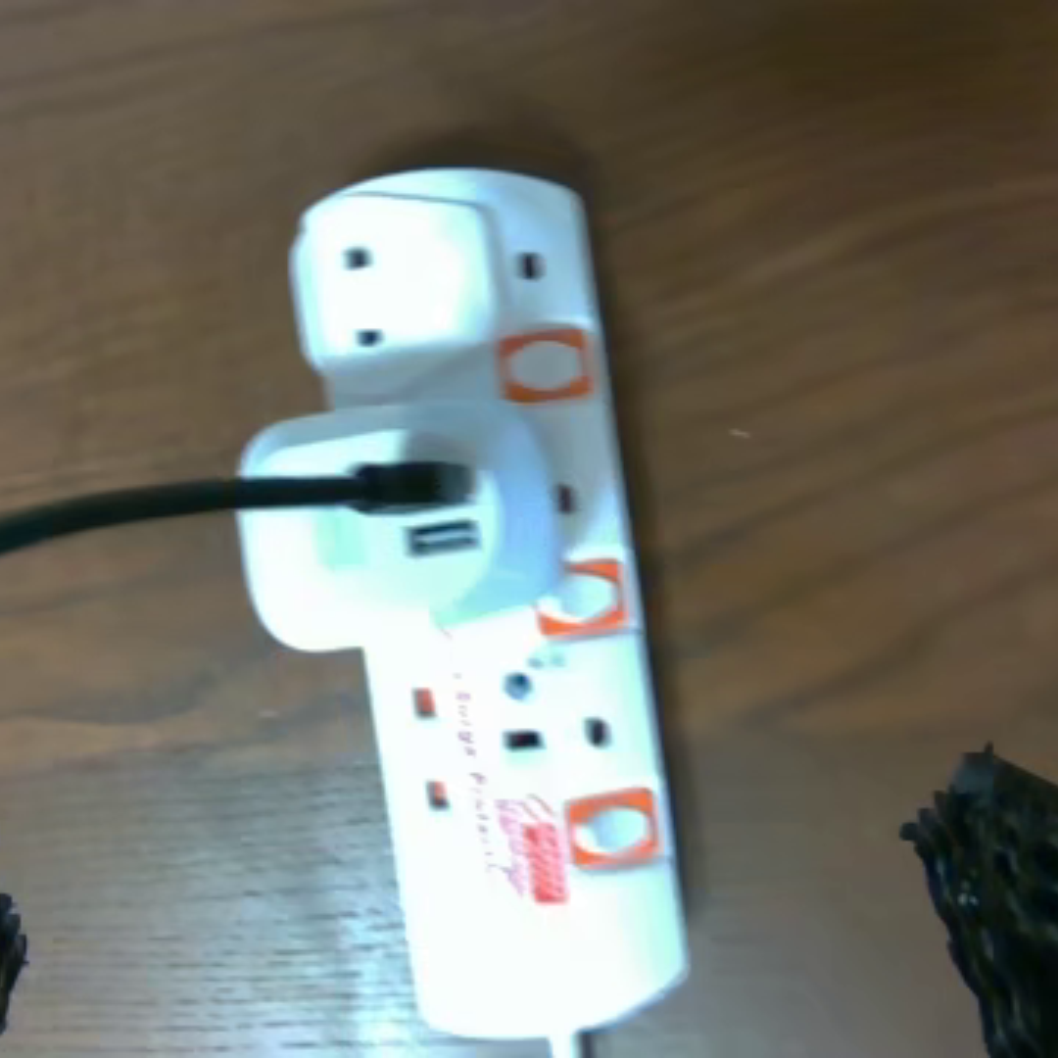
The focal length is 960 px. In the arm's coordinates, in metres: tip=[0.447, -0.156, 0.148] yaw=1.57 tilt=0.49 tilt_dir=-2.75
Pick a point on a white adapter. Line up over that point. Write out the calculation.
White adapter: at (477, 592)
Spot straight below the gripper: (533, 688)
Offset right in the image ≈ -0.008 m
Offset up in the image ≈ 0.023 m
Image right, in the arm's axes = (cos(yaw), sin(yaw)) = (cos(1.57), sin(1.57)) = (0.001, 1.000)
Image up, in the arm's axes = (-sin(yaw), cos(yaw)) = (-1.000, 0.001)
Move = offset right × image right + offset up × image up = -0.008 × (0.001, 1.000) + 0.023 × (-1.000, 0.001) = (-0.023, -0.008) m
Target = tip + move = (0.447, -0.156) + (-0.023, -0.008) = (0.424, -0.164) m
Distance to move = √((-0.023)² + (-0.008)²) = 0.024 m
Lined up to begin with (within 0.02 m)? 0.024 ≥ 0.02, so no
